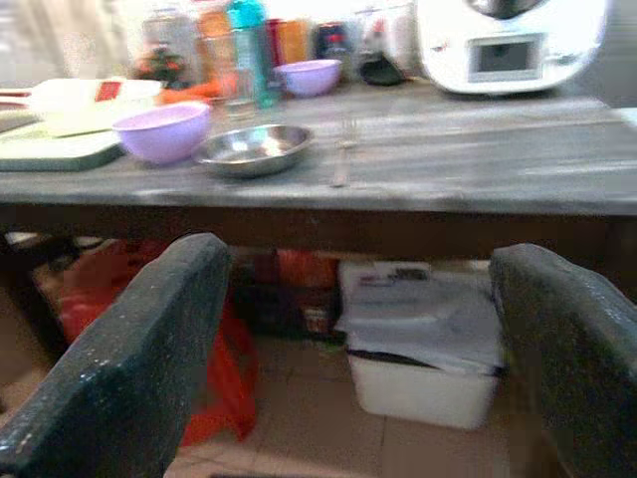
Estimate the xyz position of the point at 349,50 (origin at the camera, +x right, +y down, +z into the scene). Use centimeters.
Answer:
(7.8, -42.9, 94.0)

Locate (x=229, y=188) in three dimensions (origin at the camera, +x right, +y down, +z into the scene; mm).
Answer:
(-101, -52, 467)

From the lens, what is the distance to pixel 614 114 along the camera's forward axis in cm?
54.3

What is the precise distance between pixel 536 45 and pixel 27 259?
40.69 inches

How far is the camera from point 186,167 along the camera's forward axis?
54.4 centimetres

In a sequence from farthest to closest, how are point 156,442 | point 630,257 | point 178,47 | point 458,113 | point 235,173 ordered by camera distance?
point 178,47 > point 458,113 > point 235,173 > point 630,257 > point 156,442

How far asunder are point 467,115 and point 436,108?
7.0 centimetres

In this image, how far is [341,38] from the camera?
92.0 centimetres

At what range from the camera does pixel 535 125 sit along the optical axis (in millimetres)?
538

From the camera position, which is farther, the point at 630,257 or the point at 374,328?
the point at 374,328

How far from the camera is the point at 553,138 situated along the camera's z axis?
0.486m

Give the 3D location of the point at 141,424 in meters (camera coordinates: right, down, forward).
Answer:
(-0.027, 0.029, 0.062)

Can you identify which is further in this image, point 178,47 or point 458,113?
point 178,47

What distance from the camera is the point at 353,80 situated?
963 mm

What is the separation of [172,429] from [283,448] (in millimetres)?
977

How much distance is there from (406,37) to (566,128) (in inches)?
19.48

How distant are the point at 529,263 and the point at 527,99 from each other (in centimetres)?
68.1

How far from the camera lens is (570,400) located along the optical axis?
0.231 ft

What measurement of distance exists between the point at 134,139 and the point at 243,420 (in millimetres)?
706

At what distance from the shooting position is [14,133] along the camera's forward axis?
786 mm

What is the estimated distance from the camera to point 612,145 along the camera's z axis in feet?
1.467

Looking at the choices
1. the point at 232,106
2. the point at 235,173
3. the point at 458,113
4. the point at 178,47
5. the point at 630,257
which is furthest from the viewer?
the point at 178,47

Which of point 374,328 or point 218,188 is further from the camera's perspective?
point 374,328
